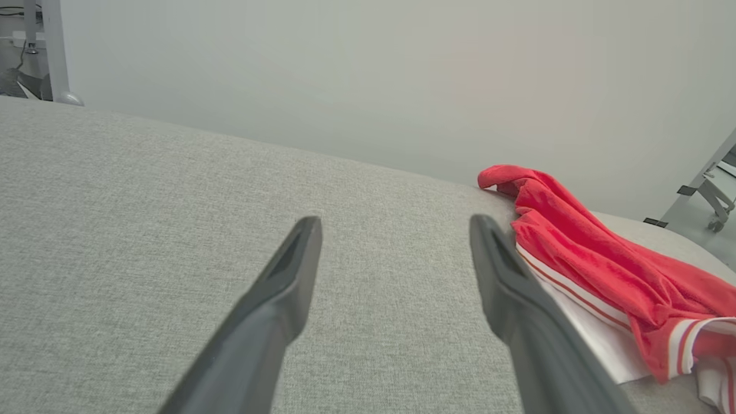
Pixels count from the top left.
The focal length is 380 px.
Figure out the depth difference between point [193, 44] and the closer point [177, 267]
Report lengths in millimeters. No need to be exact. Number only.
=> 345
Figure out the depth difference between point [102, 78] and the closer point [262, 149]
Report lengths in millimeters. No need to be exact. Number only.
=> 198
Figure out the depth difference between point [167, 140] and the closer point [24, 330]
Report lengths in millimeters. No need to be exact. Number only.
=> 188
